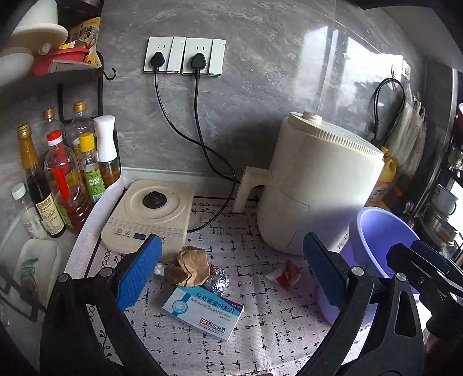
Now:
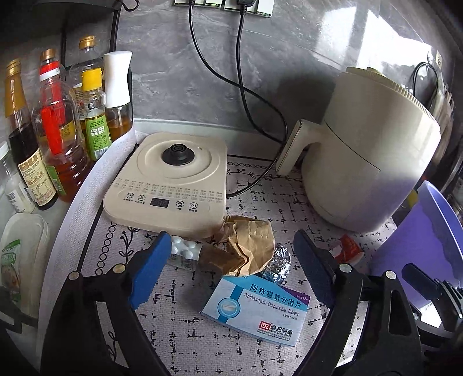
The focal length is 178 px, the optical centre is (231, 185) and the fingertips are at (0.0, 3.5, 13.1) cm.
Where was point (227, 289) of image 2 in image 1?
[179, 295]
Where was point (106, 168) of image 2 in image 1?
[102, 209]
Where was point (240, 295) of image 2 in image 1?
[188, 299]
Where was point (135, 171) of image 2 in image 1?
[123, 213]
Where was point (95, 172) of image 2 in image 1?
[94, 212]
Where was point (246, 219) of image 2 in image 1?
[194, 249]
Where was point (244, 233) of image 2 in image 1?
[188, 258]
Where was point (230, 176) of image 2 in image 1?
[196, 215]
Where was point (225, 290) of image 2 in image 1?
[178, 295]
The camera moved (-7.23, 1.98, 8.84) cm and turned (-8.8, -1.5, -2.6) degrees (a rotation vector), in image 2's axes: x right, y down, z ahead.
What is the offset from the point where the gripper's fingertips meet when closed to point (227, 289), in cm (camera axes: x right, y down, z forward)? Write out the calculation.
In image 1: (179, 295)
Lens distortion: too large to triangulate
Depth by eye ≈ 15.6 cm
Right of the camera ≈ -0.4 cm
Down from the camera ≈ 10.4 cm
From the fingertips = (right, down, depth) - fingertips = (-0.4, 10.4, 15.6) - (0.0, 3.5, 13.1) = (-0.4, 6.9, 2.5) cm
Would the fingertips close on that exact spot? no
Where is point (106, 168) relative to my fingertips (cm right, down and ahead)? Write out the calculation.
In image 1: (102, 209)
Lens distortion: too large to triangulate
Depth by eye ≈ 24.8 cm
Right of the camera ≈ -21.1 cm
Down from the camera ≈ -2.9 cm
From the fingertips = (right, down, depth) - fingertips = (-21.1, -2.9, 24.8) - (0.0, 3.5, 13.1) = (-21.1, -6.4, 11.7) cm
Would the fingertips close on that exact spot? no
